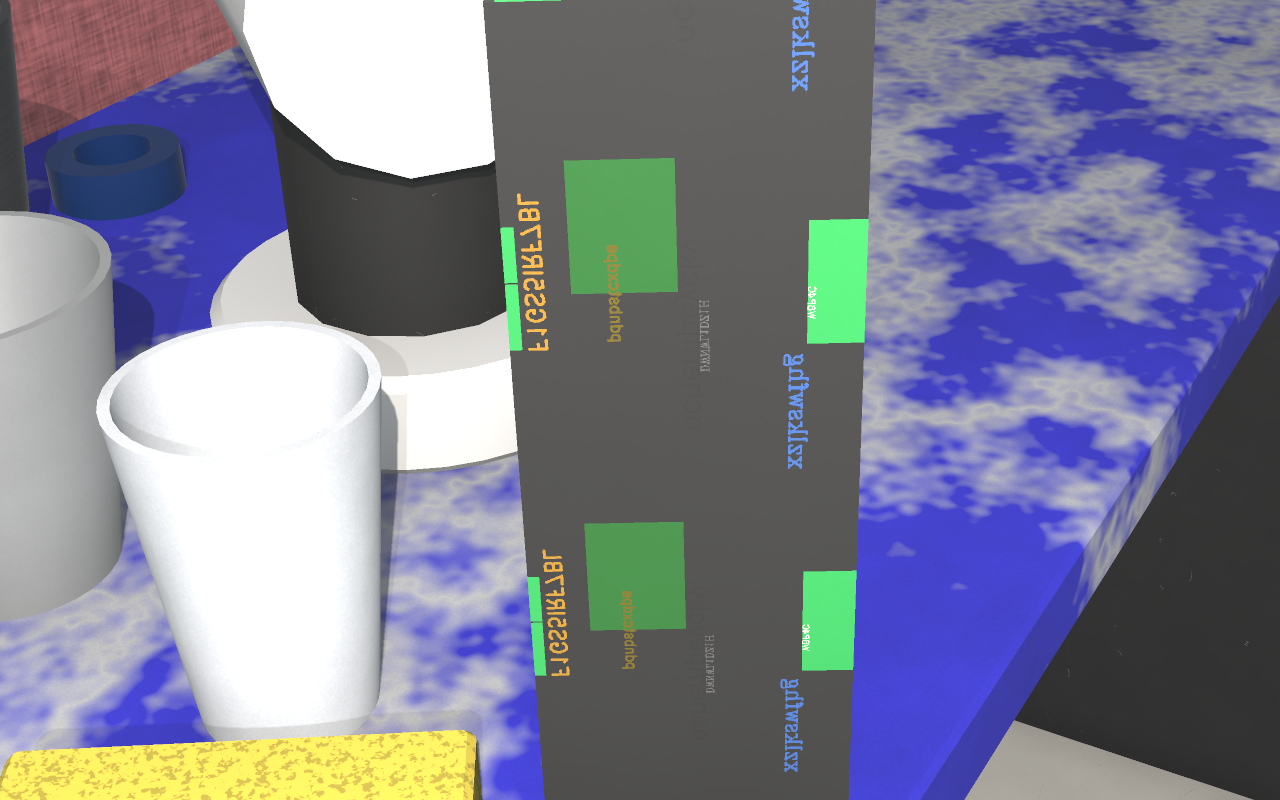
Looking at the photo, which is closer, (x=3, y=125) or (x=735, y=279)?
(x=735, y=279)

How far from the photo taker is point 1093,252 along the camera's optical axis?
0.696 meters

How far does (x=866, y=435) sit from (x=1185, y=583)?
888mm

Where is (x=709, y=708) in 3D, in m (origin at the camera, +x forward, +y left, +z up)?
(0.420, -0.016, -0.069)

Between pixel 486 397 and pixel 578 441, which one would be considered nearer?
pixel 578 441

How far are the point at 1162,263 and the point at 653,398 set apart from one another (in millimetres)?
365

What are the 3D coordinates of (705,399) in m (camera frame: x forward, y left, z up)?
(0.378, -0.013, 0.000)

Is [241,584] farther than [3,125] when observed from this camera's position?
No

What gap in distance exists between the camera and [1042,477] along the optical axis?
22.34 inches

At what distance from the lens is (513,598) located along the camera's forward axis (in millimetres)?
523

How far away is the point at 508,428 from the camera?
0.577 meters

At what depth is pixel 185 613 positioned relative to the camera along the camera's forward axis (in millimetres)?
446

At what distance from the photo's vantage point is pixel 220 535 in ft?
1.394

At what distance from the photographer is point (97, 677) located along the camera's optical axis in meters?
0.499

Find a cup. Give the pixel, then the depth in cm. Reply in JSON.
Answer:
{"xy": [262, 521], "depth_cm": 42.4}

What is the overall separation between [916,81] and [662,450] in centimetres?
50.5

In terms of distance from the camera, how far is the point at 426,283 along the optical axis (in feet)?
1.887

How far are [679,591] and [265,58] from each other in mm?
201
